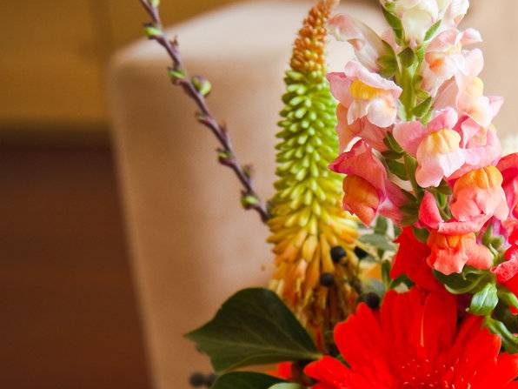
What is the true length of the yellow flower spike at pixel 310,191, not its size in pixels? In m, please. Tell me briefly. -> Looks like 0.158 m.
Let me check the distance from the bare twig at pixel 176,63 to the bouquet of flowers at pixel 516,374. In m, please. Tell me briefly. -> Just about 0.228 m.
which is deeper the sofa armrest or the bouquet of flowers
Tell me briefly. -> The sofa armrest.
What's the length of the vector from the sofa armrest at pixel 199,281 to the yellow flower spike at pixel 310,191? In m, please. Answer in a sentence. -> My estimate is 0.773 m.
